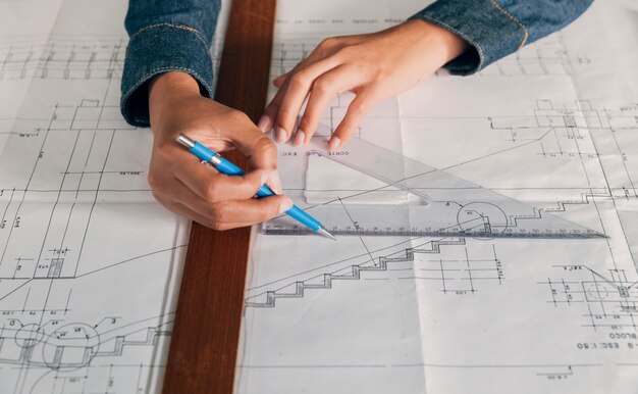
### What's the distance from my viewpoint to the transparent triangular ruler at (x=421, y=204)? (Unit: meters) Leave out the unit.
0.545

